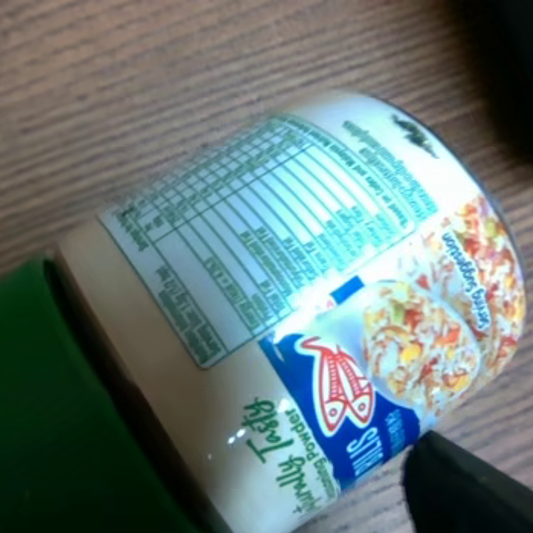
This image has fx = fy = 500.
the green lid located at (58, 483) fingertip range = 1.4 in
